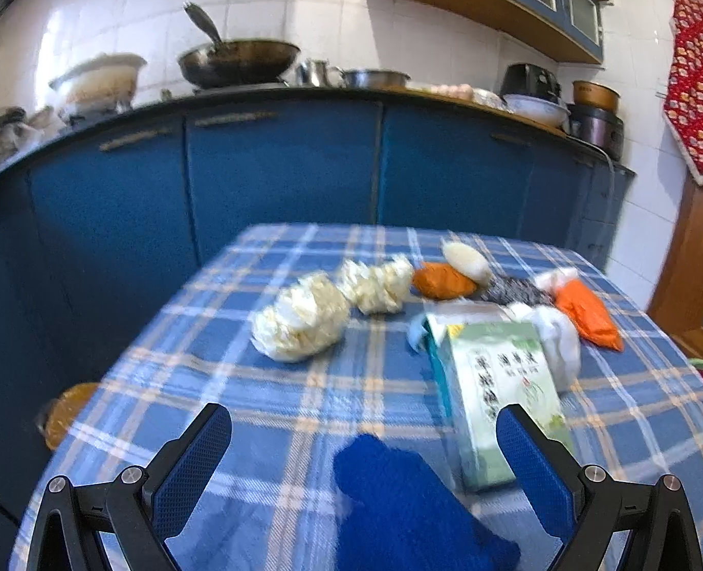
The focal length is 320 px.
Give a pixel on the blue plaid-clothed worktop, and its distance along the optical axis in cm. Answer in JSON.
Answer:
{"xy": [282, 405], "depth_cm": 17.7}

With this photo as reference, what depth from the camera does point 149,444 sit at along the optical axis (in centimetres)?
14.1

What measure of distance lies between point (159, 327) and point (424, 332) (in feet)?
0.746

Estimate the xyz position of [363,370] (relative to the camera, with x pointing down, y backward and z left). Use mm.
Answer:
(57, -207, -8)

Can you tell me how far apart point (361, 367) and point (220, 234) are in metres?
0.485

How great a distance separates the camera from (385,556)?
8.2 cm

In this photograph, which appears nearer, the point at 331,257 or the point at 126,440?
the point at 126,440

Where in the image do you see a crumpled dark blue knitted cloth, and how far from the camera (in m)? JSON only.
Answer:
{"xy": [414, 518], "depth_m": 0.093}

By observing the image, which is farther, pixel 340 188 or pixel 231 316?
pixel 340 188

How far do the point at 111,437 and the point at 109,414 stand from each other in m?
0.022

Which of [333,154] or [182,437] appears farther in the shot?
[333,154]

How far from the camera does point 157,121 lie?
439 millimetres

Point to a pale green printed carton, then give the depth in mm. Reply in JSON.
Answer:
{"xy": [501, 395], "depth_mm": 133}

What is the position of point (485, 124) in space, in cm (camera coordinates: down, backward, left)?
(-40.4, -65.2, -32.1)

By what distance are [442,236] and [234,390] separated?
379mm

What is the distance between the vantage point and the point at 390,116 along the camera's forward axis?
0.583 meters

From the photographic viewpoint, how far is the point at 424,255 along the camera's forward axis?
15.41 inches

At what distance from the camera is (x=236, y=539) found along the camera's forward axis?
0.329 ft

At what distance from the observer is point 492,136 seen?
0.668 meters

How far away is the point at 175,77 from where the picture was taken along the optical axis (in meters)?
0.750
